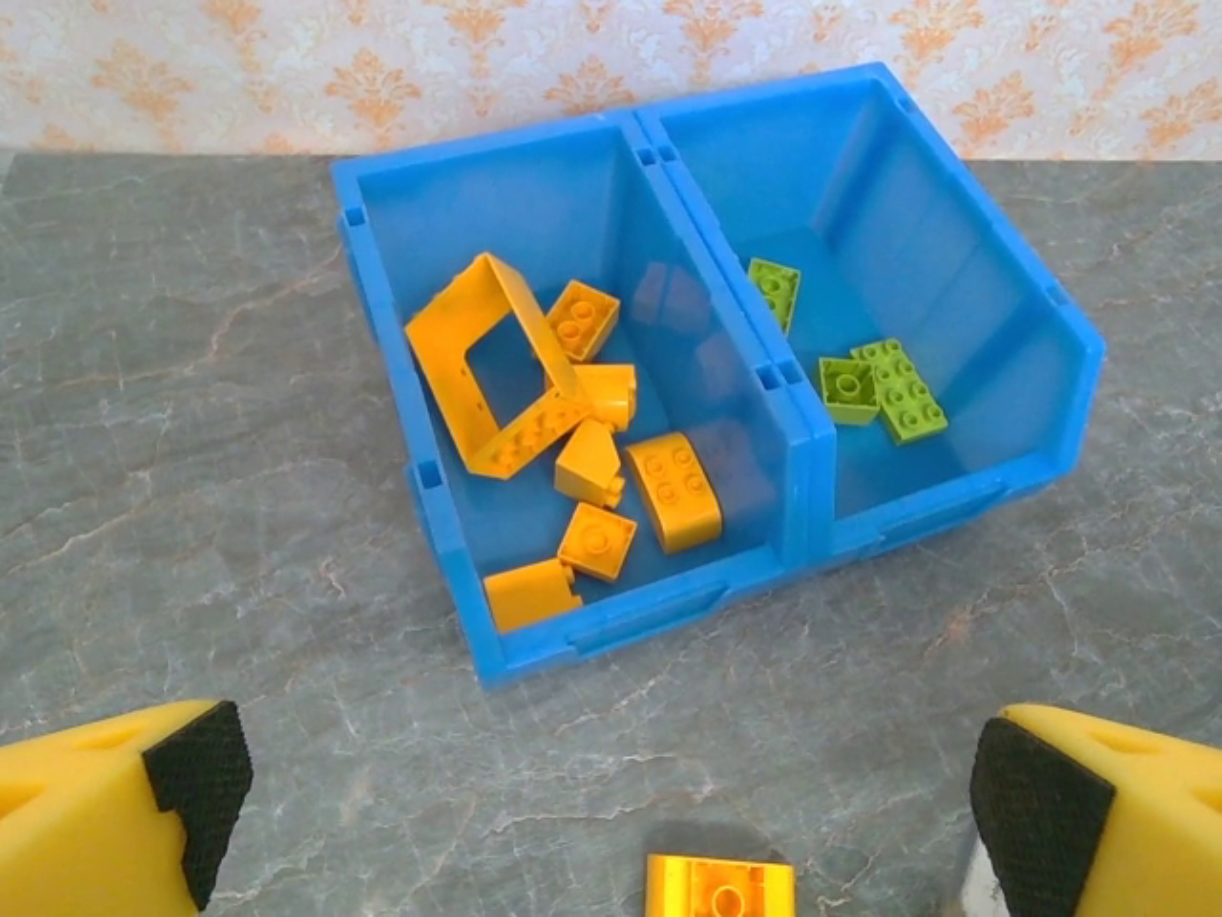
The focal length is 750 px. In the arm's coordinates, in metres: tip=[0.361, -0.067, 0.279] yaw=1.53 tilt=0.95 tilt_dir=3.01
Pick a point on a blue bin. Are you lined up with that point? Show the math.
Blue bin: at (631, 117)
Where the gripper would land if lowered straight down: (545, 829)
Gap right in the picture ≈ 0.029 m
Gap up in the picture ≈ 0.317 m
Picture right, in the arm's axes = (cos(yaw), sin(yaw)) = (cos(1.53), sin(1.53)) = (0.041, 0.999)
Picture up, in the arm's axes = (-sin(yaw), cos(yaw)) = (-0.999, 0.041)
Move = gap right × picture right + gap up × picture up = 0.029 × (0.041, 0.999) + 0.317 × (-0.999, 0.041) = (-0.315, 0.042) m
New position = tip + move = (0.361, -0.067) + (-0.315, 0.042) = (0.046, -0.025) m
Length of the move = √((-0.315)² + 0.042²) = 0.318 m
Lined up (within 0.02 m)? 0.318 ≥ 0.02, so no
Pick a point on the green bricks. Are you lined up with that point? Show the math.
Green bricks: at (898, 390)
Where the gripper would land if lowered straight down: (545, 829)
Gap right in the picture ≈ 0.196 m
Gap up in the picture ≈ 0.226 m
Picture right, in the arm's axes = (cos(yaw), sin(yaw)) = (cos(1.53), sin(1.53)) = (0.041, 0.999)
Picture up, in the arm's axes = (-sin(yaw), cos(yaw)) = (-0.999, 0.041)
Move = gap right × picture right + gap up × picture up = 0.196 × (0.041, 0.999) + 0.226 × (-0.999, 0.041) = (-0.218, 0.205) m
New position = tip + move = (0.361, -0.067) + (-0.218, 0.205) = (0.143, 0.138) m
Length of the move = √((-0.218)² + 0.205²) = 0.299 m
Lined up (within 0.02 m)? 0.299 ≥ 0.02, so no
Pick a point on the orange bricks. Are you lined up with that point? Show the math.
Orange bricks: at (667, 488)
Where the gripper would land if lowered straight down: (545, 829)
Gap right in the picture ≈ 0.057 m
Gap up in the picture ≈ 0.156 m
Picture right, in the arm's axes = (cos(yaw), sin(yaw)) = (cos(1.53), sin(1.53)) = (0.041, 0.999)
Picture up, in the arm's axes = (-sin(yaw), cos(yaw)) = (-0.999, 0.041)
Move = gap right × picture right + gap up × picture up = 0.057 × (0.041, 0.999) + 0.156 × (-0.999, 0.041) = (-0.154, 0.063) m
New position = tip + move = (0.361, -0.067) + (-0.154, 0.063) = (0.207, -0.004) m
Length of the move = √((-0.154)² + 0.063²) = 0.166 m
Lined up (within 0.02 m)? 0.166 ≥ 0.02, so no
